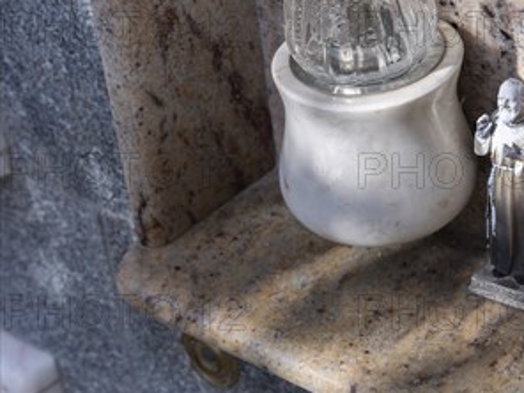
The white ceramic candle holder @ 376,154 lies at roughly 98.4 centimeters from the camera.
Looking through the camera, the figurine base @ 514,289 is about 101.7 centimeters away.
The metal screw @ 211,362 sits 112.8 centimeters from the camera.
The z-distance from the camera to the monk figurine @ 514,186 is 98.2 centimeters.
The camera is separated from the point at 418,110 by 97.6 centimeters.
